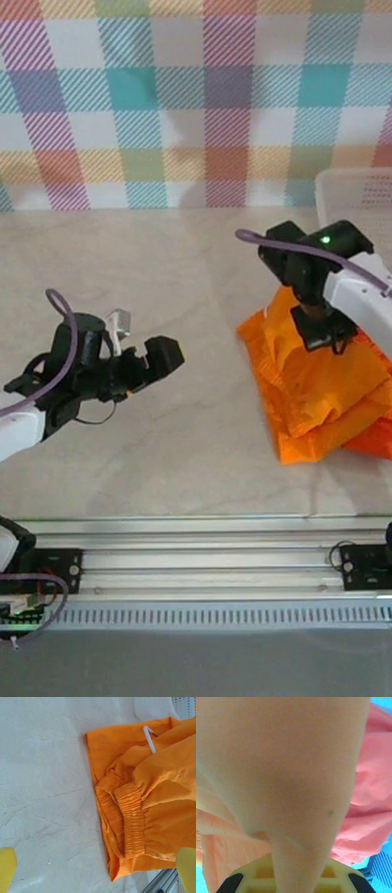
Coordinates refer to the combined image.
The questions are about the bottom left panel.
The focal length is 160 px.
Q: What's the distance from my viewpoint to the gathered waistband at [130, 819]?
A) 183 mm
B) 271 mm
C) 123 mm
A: B
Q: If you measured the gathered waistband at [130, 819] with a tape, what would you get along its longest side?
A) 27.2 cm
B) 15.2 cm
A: B
